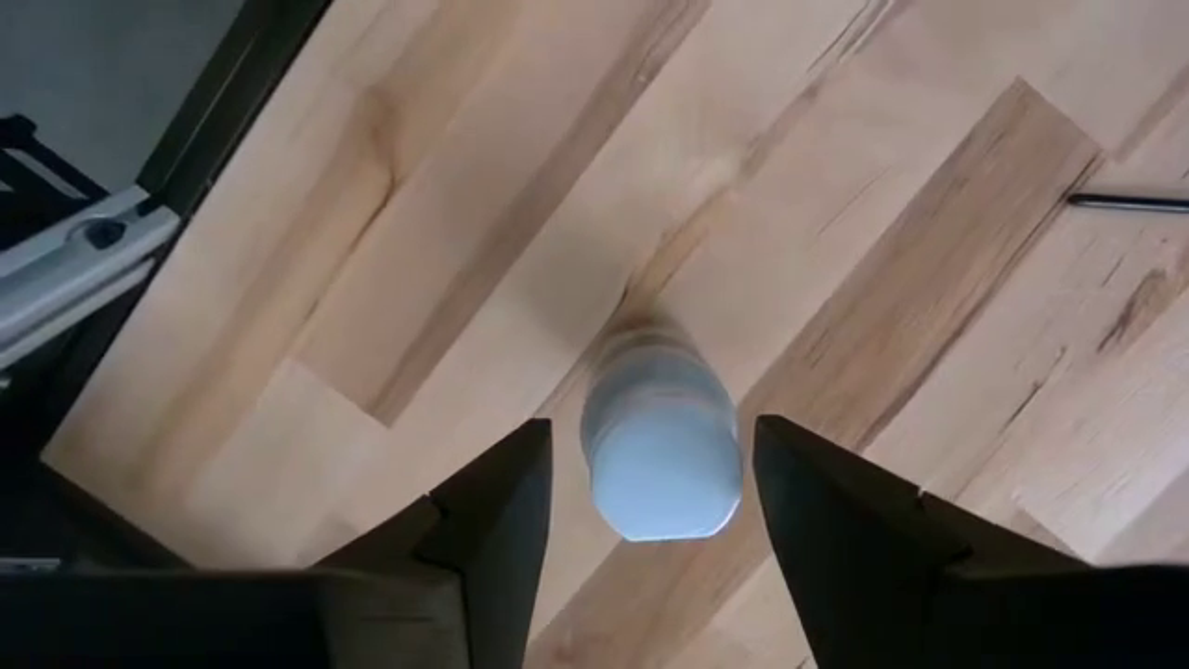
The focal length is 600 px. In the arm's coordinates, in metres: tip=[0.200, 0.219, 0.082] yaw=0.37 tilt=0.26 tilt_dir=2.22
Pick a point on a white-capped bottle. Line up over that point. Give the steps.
White-capped bottle: pixel (662, 446)
Spot straight below the gripper: (663, 412)
Gap right in the picture ≈ 0.000 m
Gap up in the picture ≈ -0.008 m
Picture right, in the arm's axes = (cos(yaw), sin(yaw)) = (cos(0.37), sin(0.37)) = (0.932, 0.362)
Picture up, in the arm's axes = (-sin(yaw), cos(yaw)) = (-0.362, 0.932)
Move = gap right · picture right + gap up · picture up = 0.000 · (0.932, 0.362) + (-0.008) · (-0.362, 0.932) = (0.003, -0.007) m
Target = tip + move = (0.200, 0.219) + (0.003, -0.007) = (0.203, 0.212) m
Distance to move = √(0.003² + (-0.007)²) = 0.008 m
Already lined up (within 0.02 m)? 0.008 < 0.02, so yes
